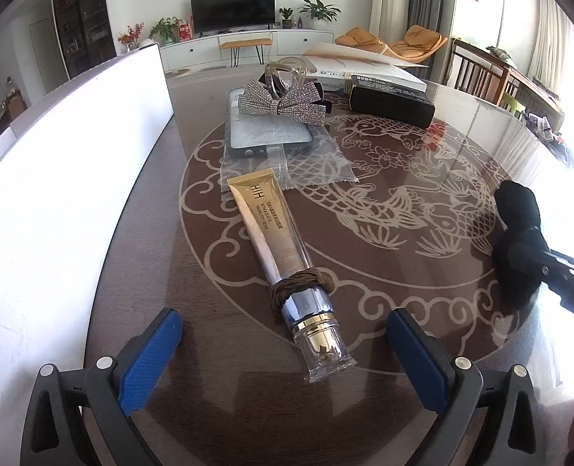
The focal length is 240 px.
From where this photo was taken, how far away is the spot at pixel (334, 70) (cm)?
30.5 cm
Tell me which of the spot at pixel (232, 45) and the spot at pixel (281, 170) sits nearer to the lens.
the spot at pixel (281, 170)
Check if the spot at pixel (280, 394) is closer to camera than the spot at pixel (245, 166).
yes
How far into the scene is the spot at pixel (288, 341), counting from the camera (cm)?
10.7 cm
